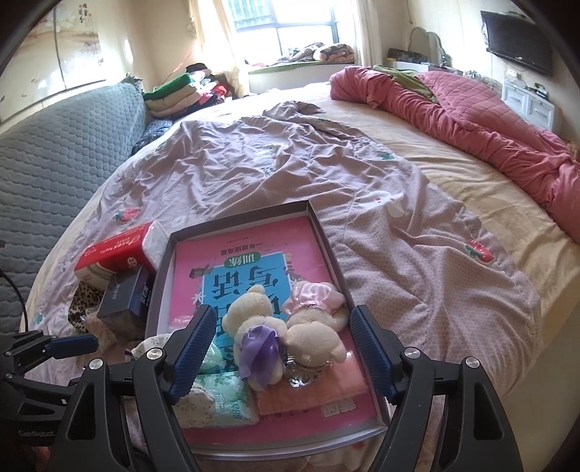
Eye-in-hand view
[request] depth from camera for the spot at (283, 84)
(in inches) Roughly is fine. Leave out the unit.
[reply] 90
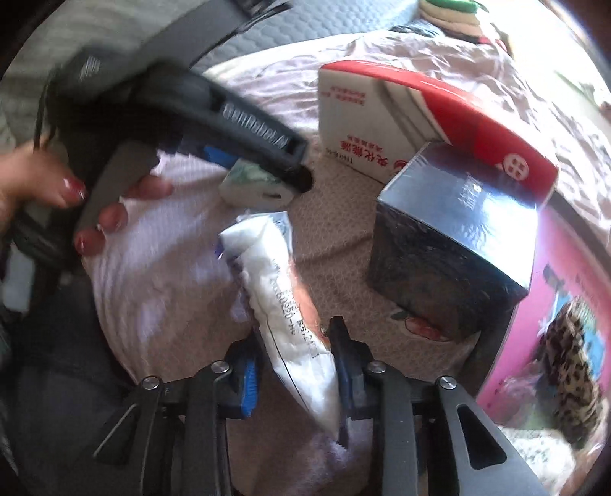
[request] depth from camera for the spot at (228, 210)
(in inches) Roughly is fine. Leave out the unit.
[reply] 6
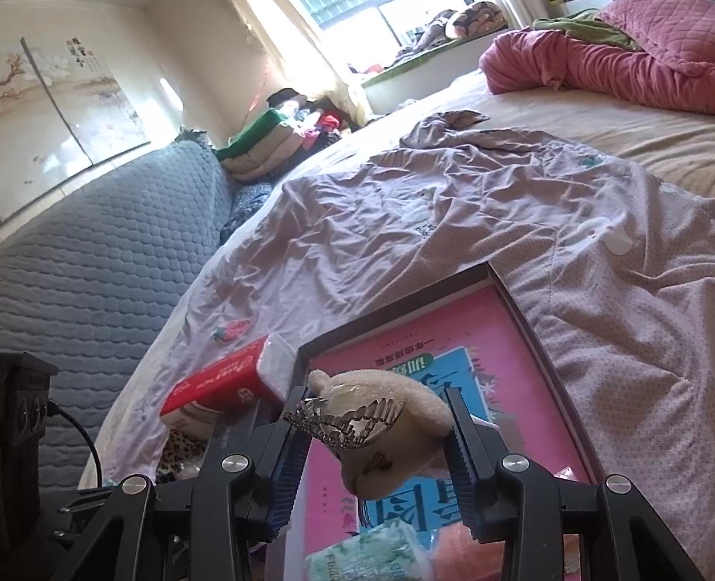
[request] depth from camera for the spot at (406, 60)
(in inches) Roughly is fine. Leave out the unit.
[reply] 101
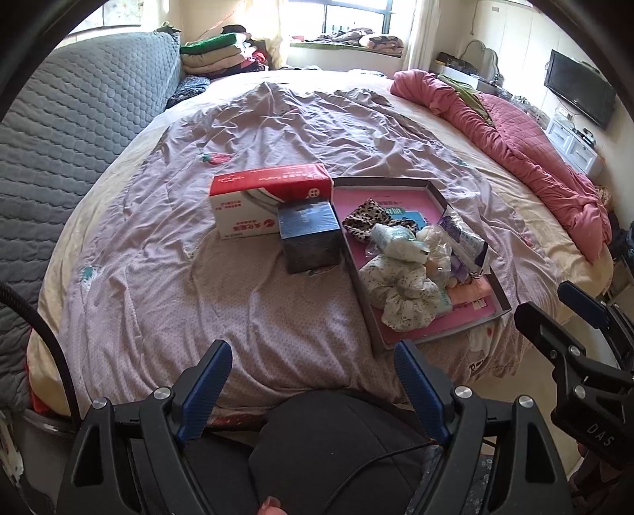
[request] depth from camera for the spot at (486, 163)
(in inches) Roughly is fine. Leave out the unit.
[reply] 25
